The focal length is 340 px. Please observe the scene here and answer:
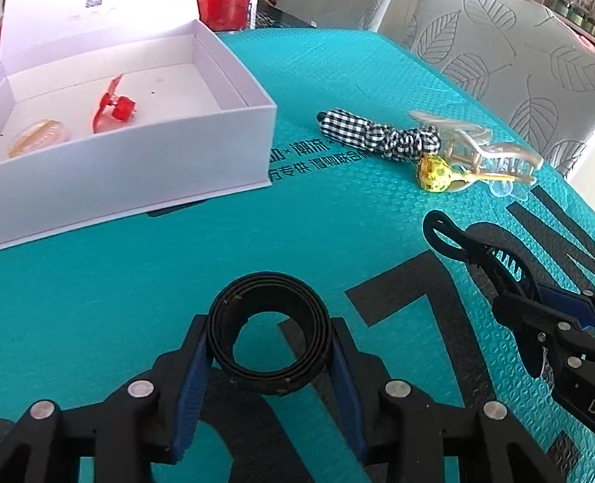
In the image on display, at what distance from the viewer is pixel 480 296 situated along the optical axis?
0.186 metres

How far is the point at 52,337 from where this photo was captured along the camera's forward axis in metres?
0.126

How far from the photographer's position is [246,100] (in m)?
0.208

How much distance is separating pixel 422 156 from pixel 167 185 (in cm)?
18.4

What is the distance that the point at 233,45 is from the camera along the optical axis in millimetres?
367

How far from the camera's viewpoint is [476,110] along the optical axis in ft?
1.172

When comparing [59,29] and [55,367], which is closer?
[55,367]

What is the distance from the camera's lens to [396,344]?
158mm

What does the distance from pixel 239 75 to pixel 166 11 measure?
0.165 m

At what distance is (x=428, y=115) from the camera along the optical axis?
26.6 cm

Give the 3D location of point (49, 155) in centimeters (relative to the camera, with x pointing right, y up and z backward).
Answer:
(-12.1, 4.3, -12.9)

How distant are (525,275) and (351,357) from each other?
0.132 meters

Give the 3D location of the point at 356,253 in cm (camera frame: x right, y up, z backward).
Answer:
(3.4, -0.7, -19.1)

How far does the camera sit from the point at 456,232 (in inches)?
6.33

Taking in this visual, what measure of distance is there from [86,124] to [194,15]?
16.6 centimetres

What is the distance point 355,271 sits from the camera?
0.600 ft

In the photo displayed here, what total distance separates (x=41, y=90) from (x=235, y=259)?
302 millimetres

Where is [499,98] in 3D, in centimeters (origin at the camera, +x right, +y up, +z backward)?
(34.7, 23.6, -45.9)

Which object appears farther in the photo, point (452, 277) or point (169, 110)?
point (169, 110)

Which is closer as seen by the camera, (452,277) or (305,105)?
(452,277)

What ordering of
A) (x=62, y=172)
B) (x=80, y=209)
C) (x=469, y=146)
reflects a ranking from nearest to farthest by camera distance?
(x=62, y=172)
(x=80, y=209)
(x=469, y=146)

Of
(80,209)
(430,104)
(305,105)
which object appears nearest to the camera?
(80,209)

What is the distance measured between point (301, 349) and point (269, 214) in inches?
3.33
